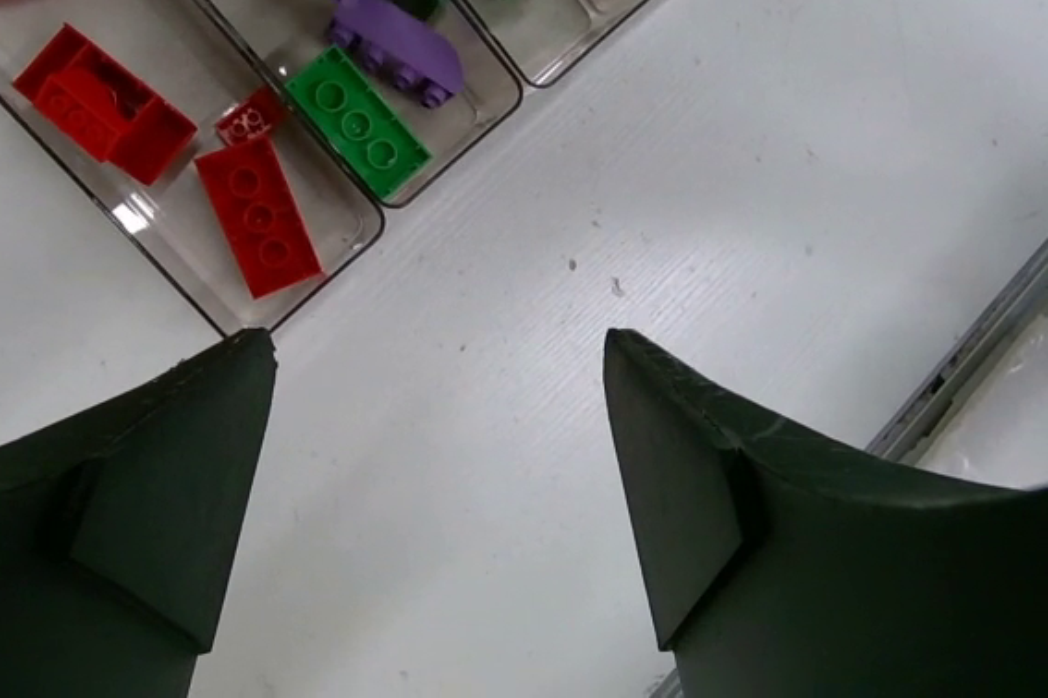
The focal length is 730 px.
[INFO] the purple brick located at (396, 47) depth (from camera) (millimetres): 314
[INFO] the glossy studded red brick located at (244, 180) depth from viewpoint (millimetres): 303
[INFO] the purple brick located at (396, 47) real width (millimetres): 29
